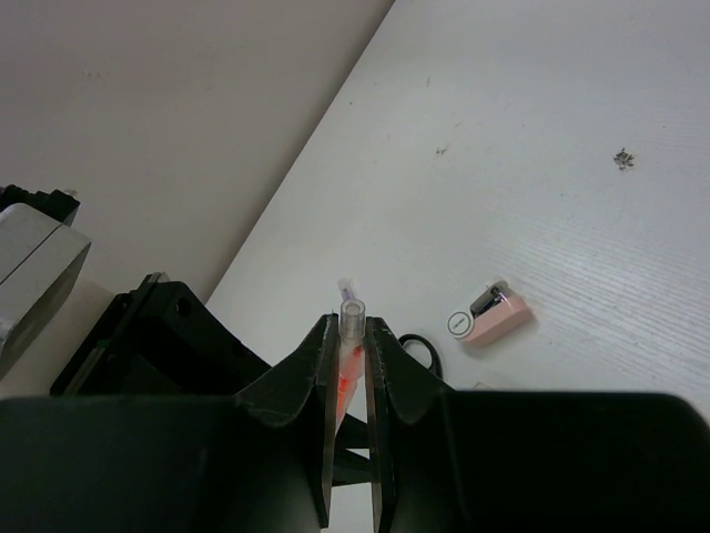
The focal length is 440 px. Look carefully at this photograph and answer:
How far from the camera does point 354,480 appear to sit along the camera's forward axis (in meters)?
0.201

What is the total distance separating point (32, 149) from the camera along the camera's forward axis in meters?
0.523

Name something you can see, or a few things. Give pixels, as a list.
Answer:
- scissors [416,350]

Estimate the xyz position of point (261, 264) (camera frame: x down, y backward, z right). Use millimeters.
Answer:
(0, -659, -135)

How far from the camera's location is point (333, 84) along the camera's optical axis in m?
0.742

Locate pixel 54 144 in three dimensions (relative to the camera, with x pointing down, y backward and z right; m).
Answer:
(-0.148, -0.535, -0.367)

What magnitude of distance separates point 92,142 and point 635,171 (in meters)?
0.608

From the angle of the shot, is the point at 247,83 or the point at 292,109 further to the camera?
the point at 292,109

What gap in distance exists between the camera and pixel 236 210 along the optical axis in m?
0.711

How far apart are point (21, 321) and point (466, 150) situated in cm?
45.6

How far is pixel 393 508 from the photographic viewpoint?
70mm

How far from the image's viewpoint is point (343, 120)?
0.683m

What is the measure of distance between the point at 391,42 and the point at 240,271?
43.4 centimetres

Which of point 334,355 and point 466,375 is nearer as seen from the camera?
point 334,355

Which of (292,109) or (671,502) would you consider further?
(292,109)

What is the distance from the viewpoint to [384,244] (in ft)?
1.676

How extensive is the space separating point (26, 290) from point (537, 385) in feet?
1.093

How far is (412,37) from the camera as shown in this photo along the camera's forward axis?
2.151 ft
